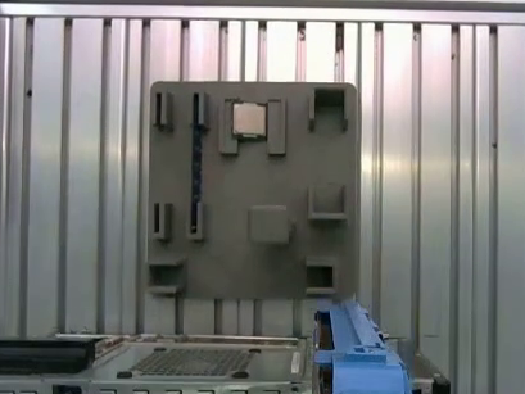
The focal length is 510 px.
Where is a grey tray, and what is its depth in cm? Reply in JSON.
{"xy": [238, 271], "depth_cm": 51.0}
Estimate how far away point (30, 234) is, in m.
0.516
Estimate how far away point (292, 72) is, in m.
0.523
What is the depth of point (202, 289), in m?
0.509
